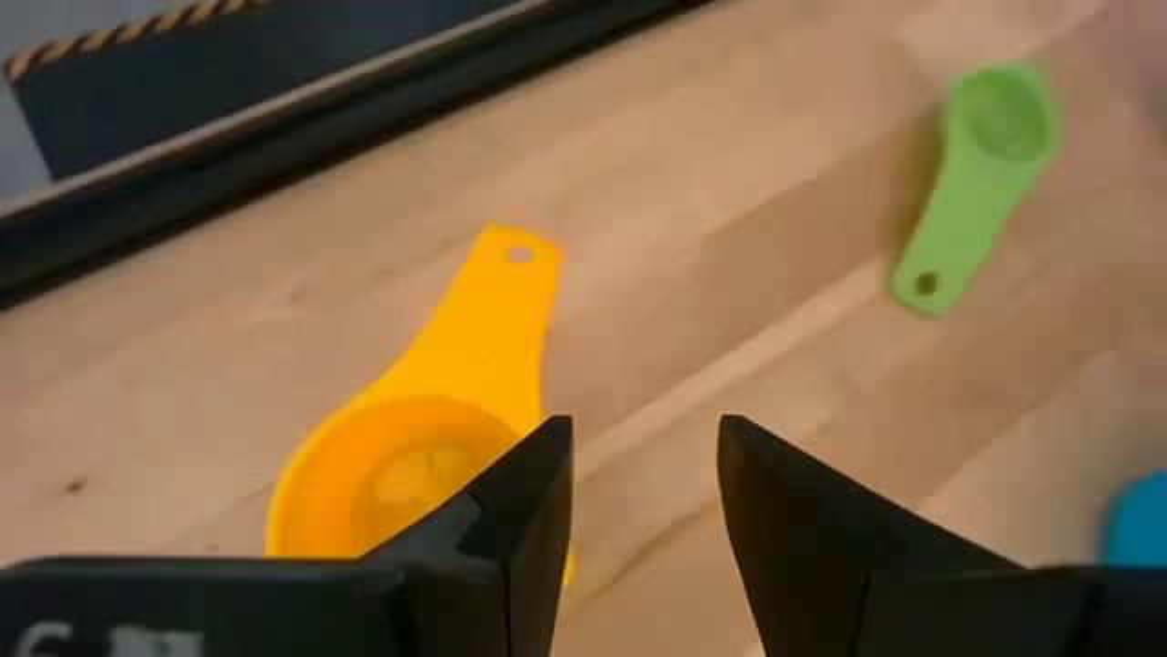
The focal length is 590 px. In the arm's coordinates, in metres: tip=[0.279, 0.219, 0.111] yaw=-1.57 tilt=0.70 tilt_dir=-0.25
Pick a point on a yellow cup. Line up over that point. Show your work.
Yellow cup: pixel (451, 409)
Where the gripper would land: (554, 483)
Error right in the image ≈ -0.037 m
Error up in the image ≈ 0.017 m
Image right, in the arm's axes = (cos(yaw), sin(yaw)) = (cos(-1.57), sin(-1.57)) = (0.001, -1.000)
Image up, in the arm's axes = (-sin(yaw), cos(yaw)) = (1.000, 0.001)
Move = error right * image right + error up * image up = -0.037 * (0.001, -1.000) + 0.017 * (1.000, 0.001) = (0.017, 0.037) m
New position = tip + move = (0.279, 0.219) + (0.017, 0.037) = (0.296, 0.256) m
Length of the move = sqrt(0.017^2 + 0.037^2) = 0.041 m
Lined up before the move (within 0.02 m)? 0.041 >= 0.02, so no
